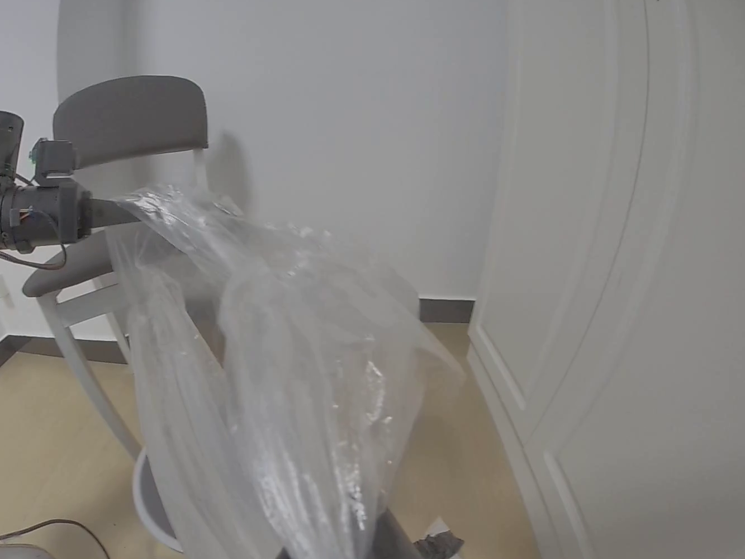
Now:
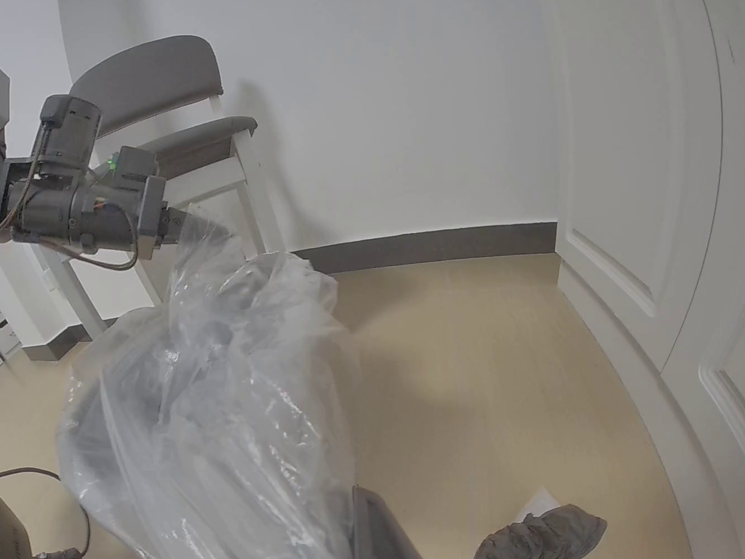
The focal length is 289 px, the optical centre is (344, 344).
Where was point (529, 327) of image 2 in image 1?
[440, 394]
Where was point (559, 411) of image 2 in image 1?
[454, 463]
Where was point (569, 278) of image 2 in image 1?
[475, 357]
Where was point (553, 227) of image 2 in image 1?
[471, 306]
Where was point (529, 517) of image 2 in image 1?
[428, 536]
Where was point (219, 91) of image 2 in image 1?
[204, 144]
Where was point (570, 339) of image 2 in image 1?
[469, 406]
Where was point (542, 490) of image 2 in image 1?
[439, 518]
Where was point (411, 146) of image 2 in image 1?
[366, 227]
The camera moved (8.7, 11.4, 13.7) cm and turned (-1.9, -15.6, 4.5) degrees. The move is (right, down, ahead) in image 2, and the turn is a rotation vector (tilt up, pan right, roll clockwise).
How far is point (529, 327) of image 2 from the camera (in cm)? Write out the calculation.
In image 1: (440, 394)
Lens distortion: too large to triangulate
Depth by eye ≈ 50.1 cm
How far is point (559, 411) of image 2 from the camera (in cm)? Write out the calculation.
In image 1: (454, 463)
Lens distortion: too large to triangulate
Depth by eye ≈ 34.5 cm
